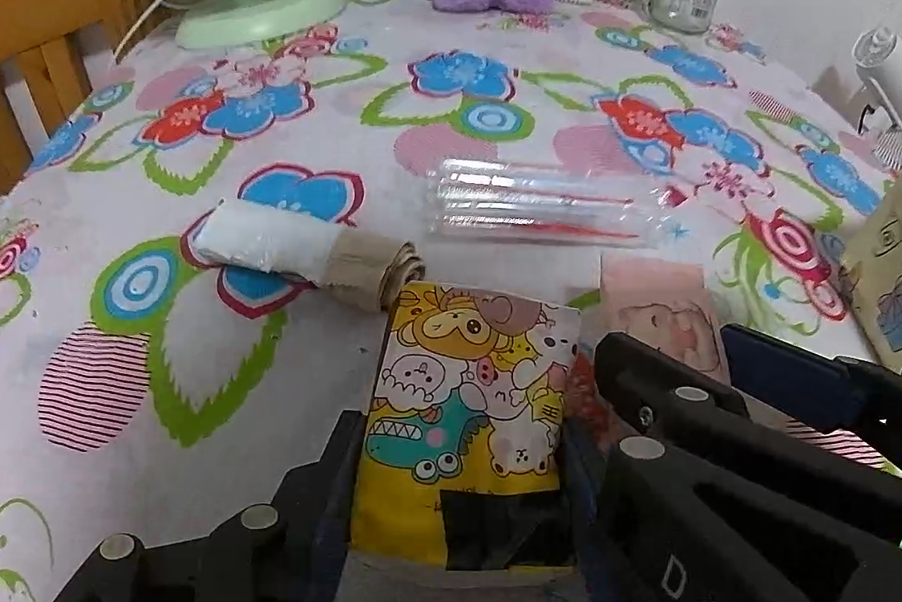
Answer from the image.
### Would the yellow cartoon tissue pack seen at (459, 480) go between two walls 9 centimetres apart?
yes

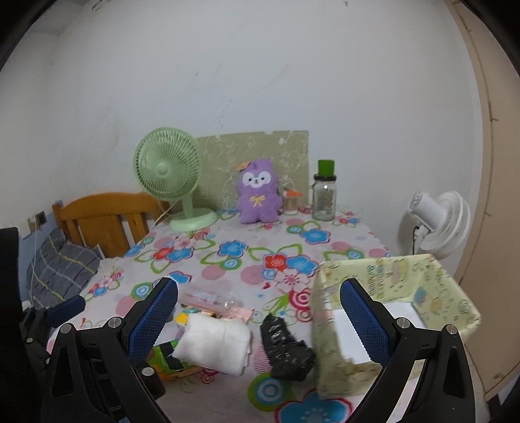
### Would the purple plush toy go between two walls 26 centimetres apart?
yes

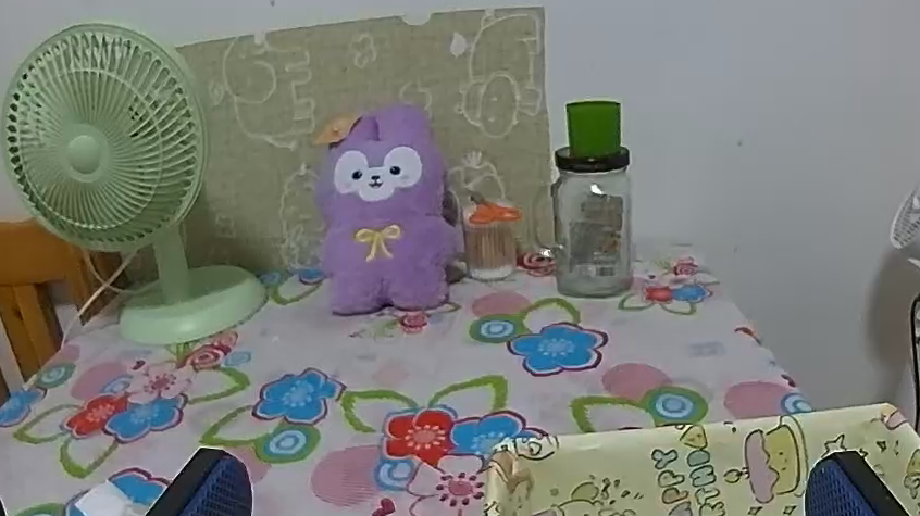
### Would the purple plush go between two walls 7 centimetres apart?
no

